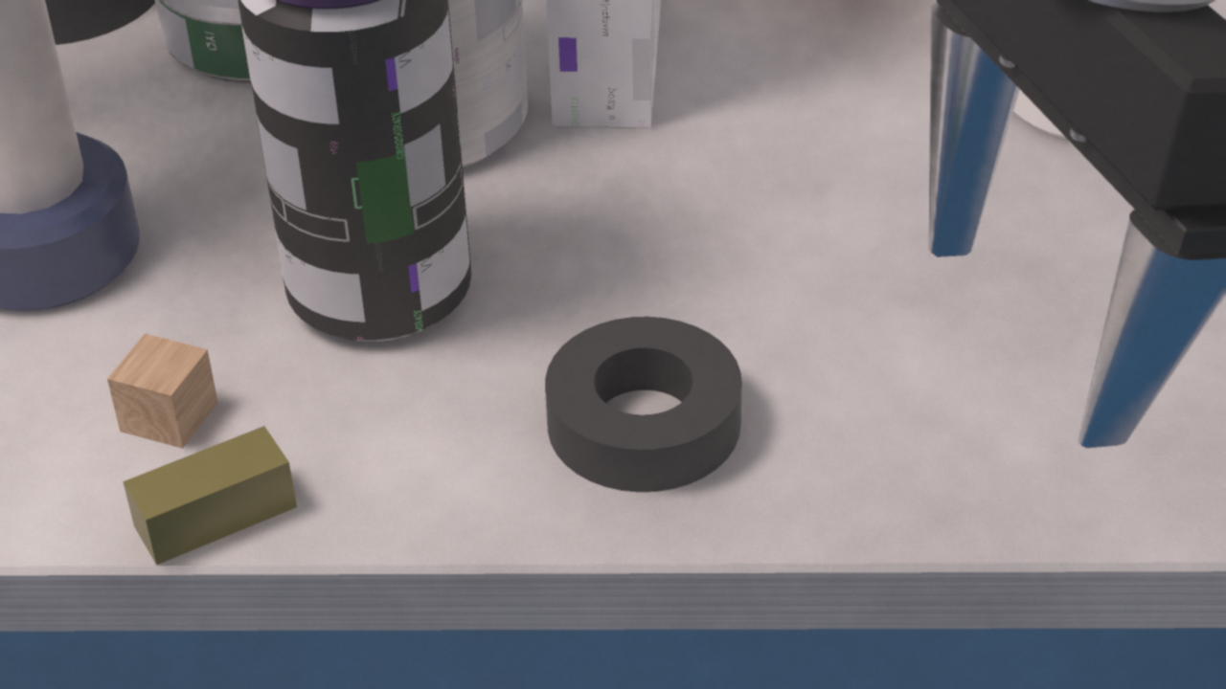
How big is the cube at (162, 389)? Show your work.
True size ≈ 3.7 cm
Opposite edges: (110, 376), (215, 404)
Size in the image = √((215 - 110)² + (404 - 376)²) = 109 px
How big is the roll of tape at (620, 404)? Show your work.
True size ≈ 6.2 cm
Opposite edges: (546, 404), (740, 404)
Size in the image = 740 - 546 = 194 px
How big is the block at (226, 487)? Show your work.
True size ≈ 5.0 cm
Opposite edges: (134, 525), (288, 463)
Size in the image = √((288 - 134)² + (525 - 463)²) = 166 px
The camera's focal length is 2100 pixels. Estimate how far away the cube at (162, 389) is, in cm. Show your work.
Distance = focal length × true size / size in the image = 2100 × 3.7 / 109 = 71.3 cm
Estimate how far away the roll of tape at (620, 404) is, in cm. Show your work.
Distance = focal length × true size / size in the image = 2100 × 6.2 / 194 = 67.1 cm
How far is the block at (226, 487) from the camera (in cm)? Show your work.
Distance = focal length × true size / size in the image = 2100 × 5.0 / 166 = 63.3 cm
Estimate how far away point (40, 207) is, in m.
0.724
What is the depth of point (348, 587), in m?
0.648
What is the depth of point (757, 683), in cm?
165.5
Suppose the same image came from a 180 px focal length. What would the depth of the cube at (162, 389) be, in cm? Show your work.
Distance = focal length × true size / size in the image = 180 × 3.7 / 109 = 6.1 cm
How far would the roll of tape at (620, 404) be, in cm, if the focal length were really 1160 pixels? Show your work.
Distance = focal length × true size / size in the image = 1160 × 6.2 / 194 = 37.1 cm
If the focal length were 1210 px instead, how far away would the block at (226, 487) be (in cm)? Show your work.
Distance = focal length × true size / size in the image = 1210 × 5.0 / 166 = 36.4 cm
